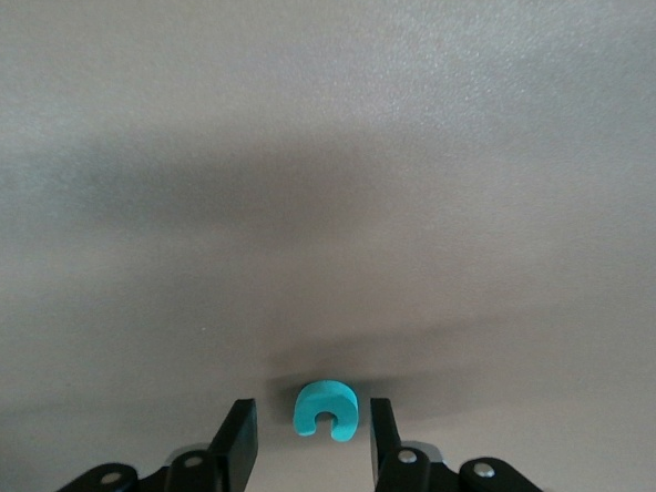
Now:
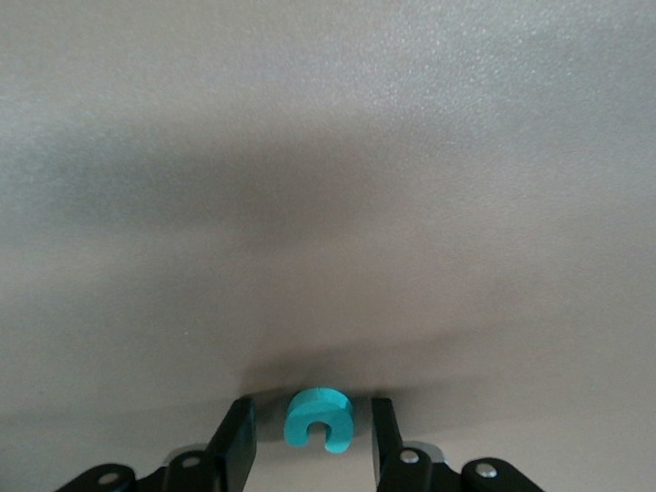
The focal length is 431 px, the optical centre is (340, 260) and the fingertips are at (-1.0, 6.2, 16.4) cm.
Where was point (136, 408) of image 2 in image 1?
[155, 397]
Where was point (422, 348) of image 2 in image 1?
[422, 342]
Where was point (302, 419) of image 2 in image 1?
[310, 409]
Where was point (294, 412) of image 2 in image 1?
[302, 403]
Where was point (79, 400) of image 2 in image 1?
[102, 390]
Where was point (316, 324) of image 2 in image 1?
[323, 319]
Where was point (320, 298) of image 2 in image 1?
[328, 296]
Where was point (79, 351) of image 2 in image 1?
[104, 346]
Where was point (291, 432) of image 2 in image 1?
[300, 421]
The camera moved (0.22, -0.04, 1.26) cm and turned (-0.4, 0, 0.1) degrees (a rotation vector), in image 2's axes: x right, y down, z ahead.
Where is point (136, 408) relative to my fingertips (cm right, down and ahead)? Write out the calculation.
Match in image 1: (155, 397)
Lens distortion: small
Without the rotation = (155, 397) rotated by (0.4, 0, -0.1) degrees = (156, 394)
Parallax in x = 156 - 136 = 20 px
Pixels from centre = 156 - 340 = -184 px
Depth = (focal length * move right - pixels from centre * move ahead) / parallax = (431 * 0.22 - (-184) * 1.26) / 20 = (94.82 - (-231.84)) / 20 = 326.66 / 20 = 16.3 cm
Right of the camera = (x - centre x) * depth / focal length = (136 - 340) * 16.3 / 431 = -7.7 cm
Down from the camera = (y - centre y) * depth / focal length = (408 - 260) * 16.3 / 431 = 5.6 cm
Offset = (right, down, depth) - fingertips = (-7.7, 5.6, 16.3) - (-1.0, 6.2, 16.4) = (-6.7, -0.6, -0.1) cm
Between the fingers? no
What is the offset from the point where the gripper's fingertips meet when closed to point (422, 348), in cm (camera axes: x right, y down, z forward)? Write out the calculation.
Match in image 1: (422, 342)
Lens distortion: small
Without the rotation = (422, 342) rotated by (0.4, 0, -0.1) degrees = (422, 339)
Parallax in y = 339 - 348 = -9 px, too small to triangulate
Estimated depth ~ 15.2 cm
Right of the camera = (x - centre x) * depth / focal length = (422 - 340) * 15.2 / 431 = 2.9 cm
Down from the camera = (y - centre y) * depth / focal length = (348 - 260) * 15.2 / 431 = 3.1 cm
Offset = (right, down, depth) - fingertips = (2.9, 3.1, 15.2) - (-1.0, 6.2, 16.4) = (3.9, -3.1, -1.2) cm
Between the fingers? no
